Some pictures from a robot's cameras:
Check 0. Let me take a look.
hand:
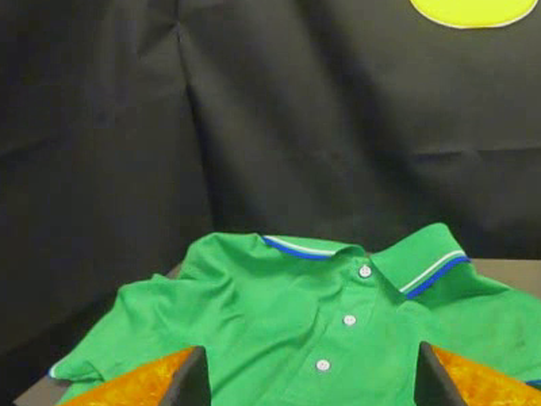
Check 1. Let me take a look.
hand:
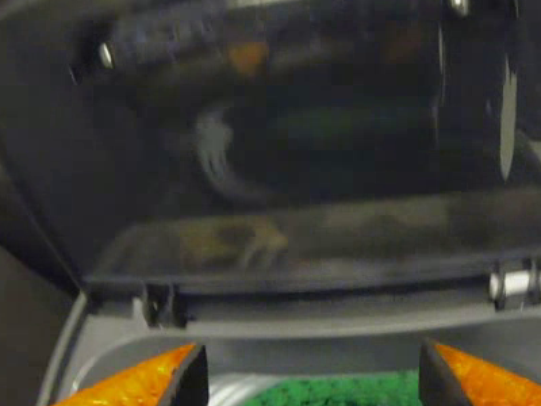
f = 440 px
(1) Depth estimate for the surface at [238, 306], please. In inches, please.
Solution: 11.0
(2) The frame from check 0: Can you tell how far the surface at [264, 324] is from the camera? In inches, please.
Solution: 12.7
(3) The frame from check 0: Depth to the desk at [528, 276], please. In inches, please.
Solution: 13.3
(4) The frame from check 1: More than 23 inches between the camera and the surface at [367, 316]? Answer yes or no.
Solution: no
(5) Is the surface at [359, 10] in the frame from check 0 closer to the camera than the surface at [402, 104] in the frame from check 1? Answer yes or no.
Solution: no
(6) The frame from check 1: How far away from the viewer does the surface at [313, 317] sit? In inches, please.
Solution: 10.3
